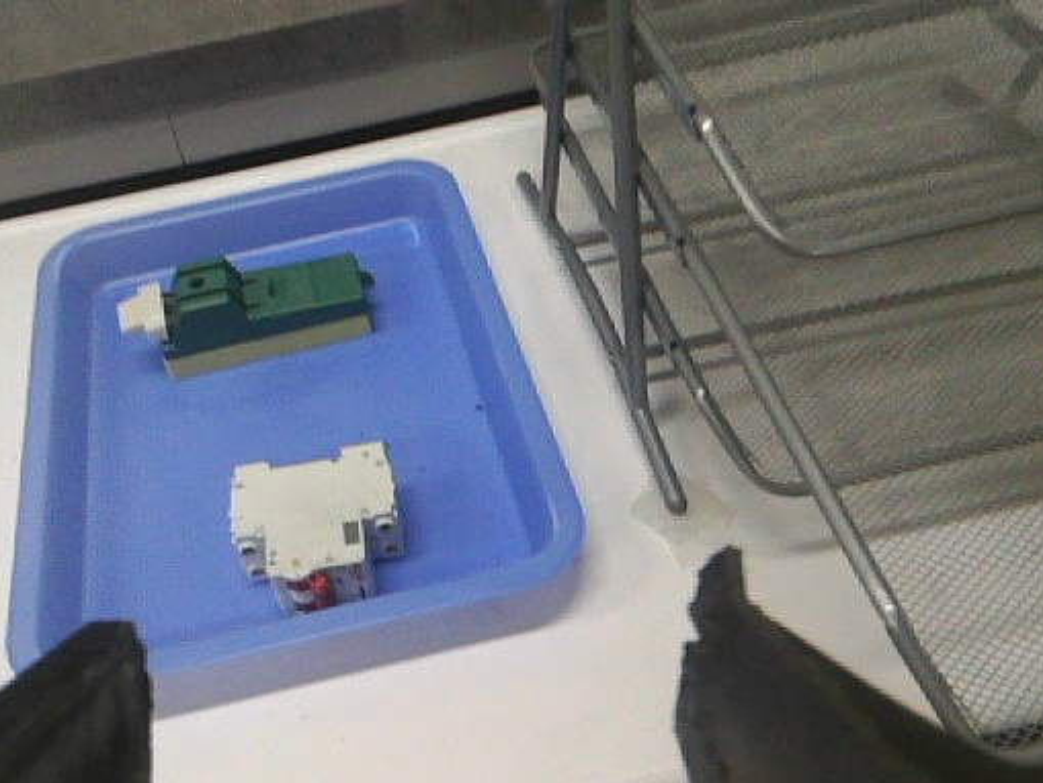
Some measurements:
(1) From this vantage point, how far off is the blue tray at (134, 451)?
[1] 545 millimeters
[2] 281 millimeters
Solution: [1]
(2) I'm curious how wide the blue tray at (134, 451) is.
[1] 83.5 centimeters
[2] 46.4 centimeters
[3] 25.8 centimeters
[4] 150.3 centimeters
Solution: [3]
